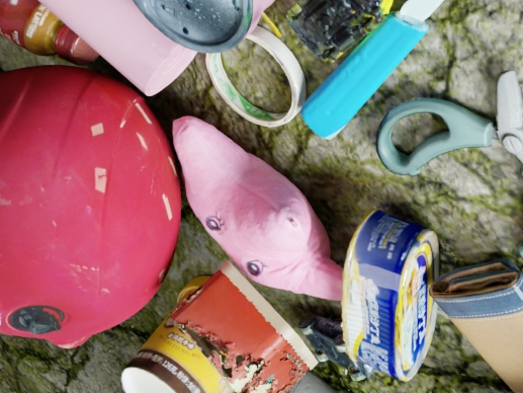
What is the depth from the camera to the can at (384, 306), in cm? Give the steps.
Edges: (393, 216), (383, 373)
Physical span across the view ~ 12.0 cm
Apparent span = sqrt((393 - 383)**2 + (373 - 216)**2) = 157 px
Focal length ~ 930 px
Depth = focal length * physical span / apparent span = 930 * 12.0 / 157 = 71.1 cm
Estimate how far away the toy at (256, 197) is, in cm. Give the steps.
Edges: (177, 118), (333, 300)
Physical span across the view ~ 19.0 cm
Apparent span = sqrt((333 - 177)**2 + (300 - 118)**2) = 240 px
Depth = focal length * physical span / apparent span = 930 * 19.0 / 240 = 73.6 cm
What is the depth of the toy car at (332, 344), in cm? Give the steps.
Edges: (313, 315), (359, 381)
Physical span across the view ~ 7.1 cm
Apparent span = sqrt((359 - 313)**2 + (381 - 315)**2) = 80 px
Depth = focal length * physical span / apparent span = 930 * 7.1 / 80 = 82.5 cm
